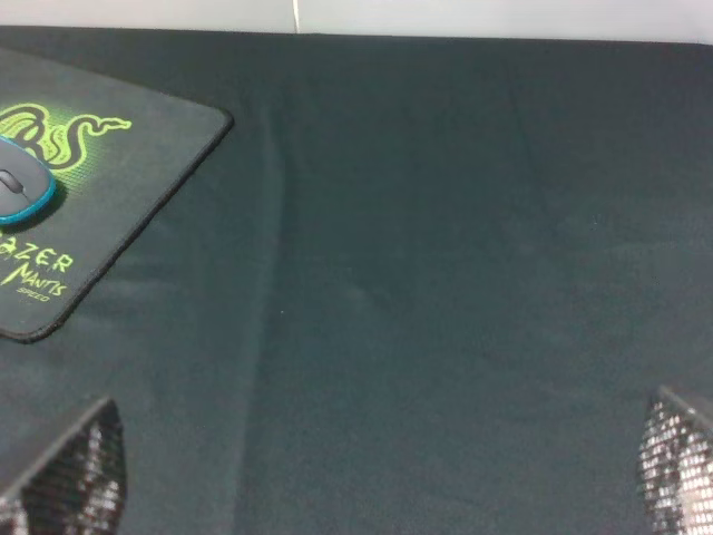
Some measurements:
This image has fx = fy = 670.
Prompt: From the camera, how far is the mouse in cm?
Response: 47.8 cm

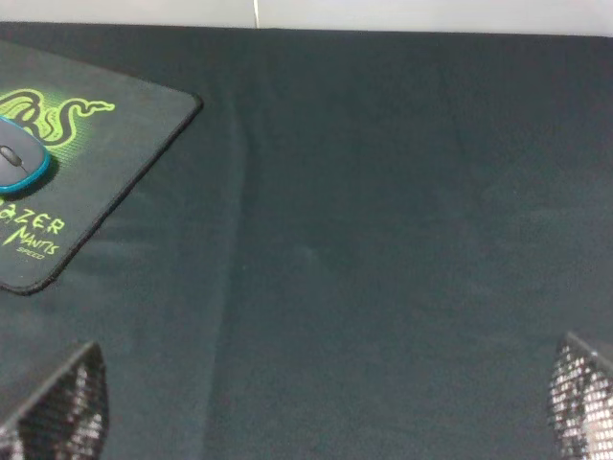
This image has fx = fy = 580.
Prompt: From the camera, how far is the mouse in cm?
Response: 47.8 cm

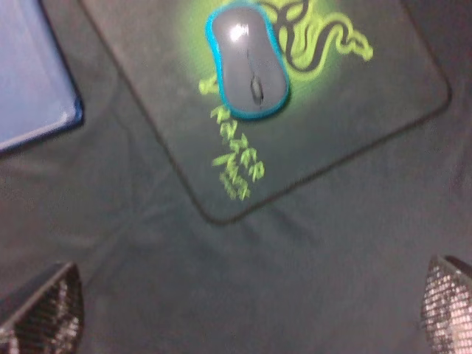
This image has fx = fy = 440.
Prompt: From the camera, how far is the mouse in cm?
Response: 35.9 cm

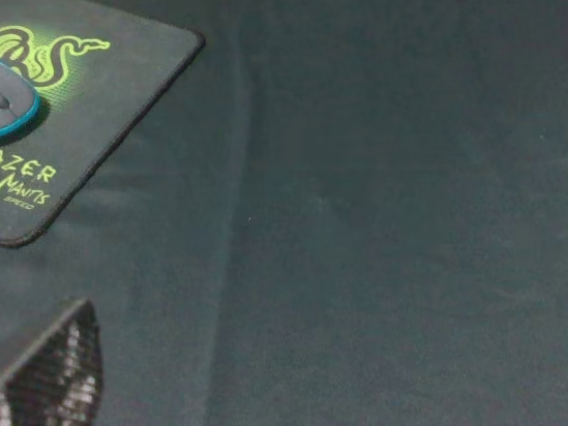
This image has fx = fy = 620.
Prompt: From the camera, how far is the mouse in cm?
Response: 47.8 cm

